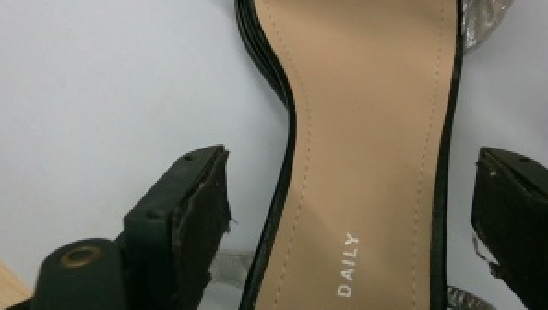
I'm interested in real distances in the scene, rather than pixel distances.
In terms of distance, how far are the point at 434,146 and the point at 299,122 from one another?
42 mm

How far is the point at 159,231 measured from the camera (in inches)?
2.67

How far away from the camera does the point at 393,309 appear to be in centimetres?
10.0

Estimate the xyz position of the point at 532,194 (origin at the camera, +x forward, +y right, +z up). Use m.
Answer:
(0.072, 0.049, -0.008)

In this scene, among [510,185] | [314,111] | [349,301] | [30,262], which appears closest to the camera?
[510,185]

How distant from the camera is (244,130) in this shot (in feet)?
0.50

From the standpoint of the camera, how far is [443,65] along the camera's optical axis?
13.3 cm

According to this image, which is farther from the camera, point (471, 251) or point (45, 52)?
point (45, 52)

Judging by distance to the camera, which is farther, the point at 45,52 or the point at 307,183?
the point at 45,52

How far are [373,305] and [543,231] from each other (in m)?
0.05

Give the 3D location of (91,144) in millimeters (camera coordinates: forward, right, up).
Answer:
(156, -67, 4)

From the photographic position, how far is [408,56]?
0.14 metres

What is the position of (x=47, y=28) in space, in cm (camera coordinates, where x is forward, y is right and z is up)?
(16.5, -8.8, 5.0)

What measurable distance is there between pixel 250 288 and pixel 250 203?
0.05 metres

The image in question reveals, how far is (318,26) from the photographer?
0.458ft

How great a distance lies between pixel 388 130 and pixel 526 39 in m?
0.08

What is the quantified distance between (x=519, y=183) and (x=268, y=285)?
0.06m

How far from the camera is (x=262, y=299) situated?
0.10 metres

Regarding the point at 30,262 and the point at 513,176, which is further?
the point at 30,262

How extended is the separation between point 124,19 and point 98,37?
0.48 inches

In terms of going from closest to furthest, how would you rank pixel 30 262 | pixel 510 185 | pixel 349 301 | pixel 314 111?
pixel 510 185 < pixel 349 301 < pixel 314 111 < pixel 30 262

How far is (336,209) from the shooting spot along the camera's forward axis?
11.2 centimetres

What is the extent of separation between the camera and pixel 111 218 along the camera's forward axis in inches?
5.97
